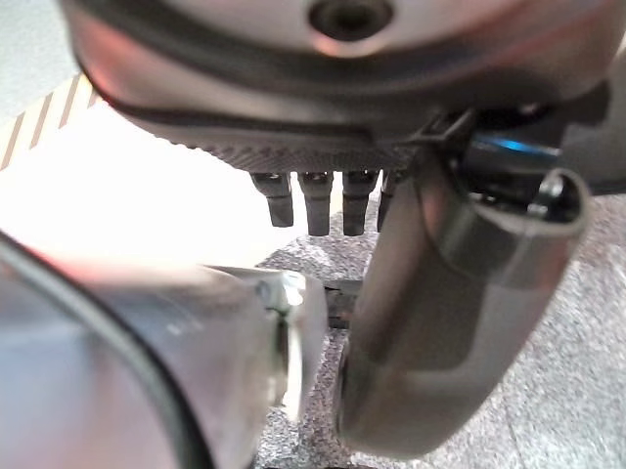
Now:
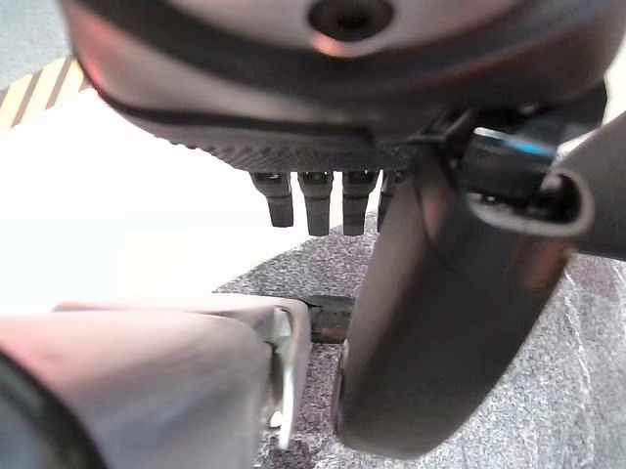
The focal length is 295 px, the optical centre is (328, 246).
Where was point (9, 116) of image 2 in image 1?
[26, 139]
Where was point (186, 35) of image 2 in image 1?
on the gripper
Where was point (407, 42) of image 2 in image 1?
on the gripper
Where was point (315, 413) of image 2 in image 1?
hidden
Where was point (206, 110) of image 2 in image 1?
on the gripper
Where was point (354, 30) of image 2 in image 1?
on the gripper
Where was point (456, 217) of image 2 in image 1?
on the gripper
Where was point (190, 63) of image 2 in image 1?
on the gripper
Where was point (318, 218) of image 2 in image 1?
on the gripper
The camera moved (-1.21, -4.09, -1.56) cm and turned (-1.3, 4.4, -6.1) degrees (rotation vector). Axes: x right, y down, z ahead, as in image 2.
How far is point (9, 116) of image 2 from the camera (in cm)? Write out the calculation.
Match in image 1: (26, 139)
Lens distortion: too large to triangulate
Depth by eye: about 49.6 cm
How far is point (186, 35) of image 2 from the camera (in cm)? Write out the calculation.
Match in image 1: it moves with the camera, so can't triangulate
Depth by eye: about 4.3 cm
